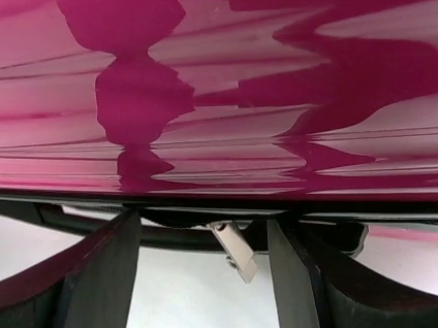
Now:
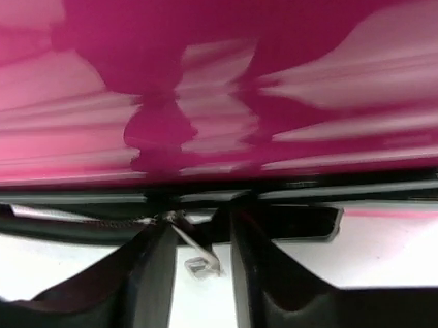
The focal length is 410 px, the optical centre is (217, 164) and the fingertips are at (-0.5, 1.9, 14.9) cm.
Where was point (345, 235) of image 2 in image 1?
[369, 252]
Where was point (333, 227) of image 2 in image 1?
[358, 244]
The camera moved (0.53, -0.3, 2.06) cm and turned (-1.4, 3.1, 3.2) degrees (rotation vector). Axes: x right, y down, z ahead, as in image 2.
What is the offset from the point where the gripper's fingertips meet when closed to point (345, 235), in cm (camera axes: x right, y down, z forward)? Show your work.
Match in image 1: (369, 252)
Lens distortion: small
With the camera's turn undone = (369, 252) rotated by (1.4, -3.1, -3.2) degrees = (348, 232)
Shift in x = 348 − 345 = 3 px, too small to triangulate
Estimated depth ≈ 21.6 cm
Right of the camera = (x − centre x) × depth ÷ focal length = (345 − 217) × 21.6 ÷ 410 = 6.7 cm
Down from the camera = (y − centre y) × depth ÷ focal length = (235 − 164) × 21.6 ÷ 410 = 3.7 cm
Offset = (right, down, depth) − fingertips = (6.7, 3.7, 21.6) − (-0.5, 1.9, 14.9) = (7.2, 1.8, 6.7) cm
Would the fingertips close on that exact spot? no
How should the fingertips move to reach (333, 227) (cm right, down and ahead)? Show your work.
Match in image 1: (358, 244)
Lens distortion: small
With the camera's turn undone = (358, 244) rotated by (1.4, -3.1, -3.2) degrees = (337, 225)
Shift in x = 337 − 333 = 4 px, too small to triangulate
Estimated depth ≈ 14.8 cm
Right of the camera = (x − centre x) × depth ÷ focal length = (333 − 217) × 14.8 ÷ 410 = 4.2 cm
Down from the camera = (y − centre y) × depth ÷ focal length = (227 − 164) × 14.8 ÷ 410 = 2.3 cm
Offset = (right, down, depth) − fingertips = (4.2, 2.3, 14.8) − (-0.5, 1.9, 14.9) = (4.7, 0.4, -0.1) cm
Would the fingertips close on that exact spot? maybe
